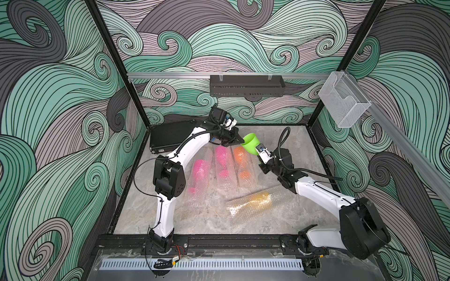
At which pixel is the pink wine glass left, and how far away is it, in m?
(201, 167), 0.915 m
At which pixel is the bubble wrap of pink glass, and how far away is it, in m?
(198, 190), 0.845 m
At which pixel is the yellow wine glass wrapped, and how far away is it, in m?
(263, 200), 0.794 m
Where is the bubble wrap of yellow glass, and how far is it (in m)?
(276, 203), 0.803 m
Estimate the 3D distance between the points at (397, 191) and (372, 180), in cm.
11.1
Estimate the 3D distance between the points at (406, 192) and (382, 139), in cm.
21.3
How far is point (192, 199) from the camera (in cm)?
81.3
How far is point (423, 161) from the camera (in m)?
0.554
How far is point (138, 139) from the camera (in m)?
1.155
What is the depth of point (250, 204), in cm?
78.6
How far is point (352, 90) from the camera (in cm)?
84.1
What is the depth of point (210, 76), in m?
0.943
